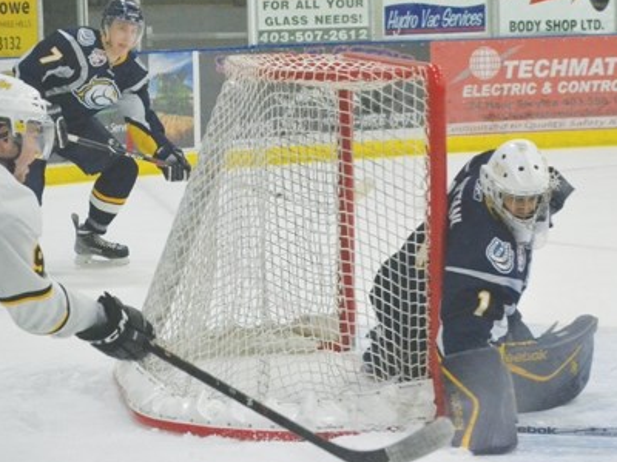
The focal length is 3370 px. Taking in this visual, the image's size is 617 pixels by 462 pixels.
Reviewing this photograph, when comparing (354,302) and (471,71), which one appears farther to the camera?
(471,71)

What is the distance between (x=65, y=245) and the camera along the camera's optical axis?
51.2 feet

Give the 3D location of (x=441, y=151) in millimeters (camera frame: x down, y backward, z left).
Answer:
(-198, -8389, -333)

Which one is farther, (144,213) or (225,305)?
(144,213)

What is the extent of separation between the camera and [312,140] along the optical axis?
30.2ft

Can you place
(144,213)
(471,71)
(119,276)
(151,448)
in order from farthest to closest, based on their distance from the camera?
(471,71)
(144,213)
(119,276)
(151,448)

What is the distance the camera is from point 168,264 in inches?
373

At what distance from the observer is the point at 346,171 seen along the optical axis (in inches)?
372

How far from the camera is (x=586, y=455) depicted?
796cm

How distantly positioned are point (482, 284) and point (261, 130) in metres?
1.24

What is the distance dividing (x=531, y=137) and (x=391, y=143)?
13.5 meters

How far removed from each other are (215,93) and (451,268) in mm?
13029

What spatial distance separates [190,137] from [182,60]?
1.60 ft

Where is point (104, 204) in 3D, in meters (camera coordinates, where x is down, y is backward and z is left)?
(-0.11, -14.20, 0.86)

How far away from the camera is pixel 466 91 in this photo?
22.7 meters

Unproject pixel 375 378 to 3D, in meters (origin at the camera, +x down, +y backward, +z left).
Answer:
(0.38, -8.72, -0.17)

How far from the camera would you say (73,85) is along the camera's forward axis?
1355cm

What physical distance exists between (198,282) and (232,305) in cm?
15

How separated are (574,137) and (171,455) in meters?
15.2

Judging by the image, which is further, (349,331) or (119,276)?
(119,276)

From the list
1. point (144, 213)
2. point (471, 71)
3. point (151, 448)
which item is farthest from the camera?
point (471, 71)

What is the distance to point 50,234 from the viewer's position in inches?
640

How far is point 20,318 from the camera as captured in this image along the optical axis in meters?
6.36
